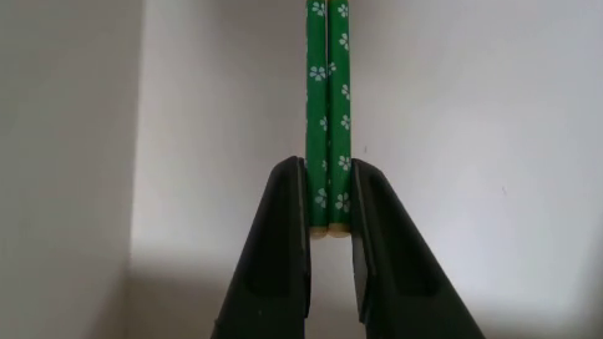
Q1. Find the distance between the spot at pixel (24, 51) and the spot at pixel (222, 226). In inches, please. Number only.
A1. 6.1

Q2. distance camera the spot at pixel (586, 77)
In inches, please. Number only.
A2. 9.4

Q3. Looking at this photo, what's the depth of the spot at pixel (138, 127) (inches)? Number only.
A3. 10.0

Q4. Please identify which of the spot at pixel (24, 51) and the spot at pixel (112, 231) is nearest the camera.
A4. spot at pixel (24, 51)

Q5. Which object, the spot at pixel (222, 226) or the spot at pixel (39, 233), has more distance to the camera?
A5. spot at pixel (222, 226)

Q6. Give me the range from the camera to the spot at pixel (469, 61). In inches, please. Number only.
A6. 9.5

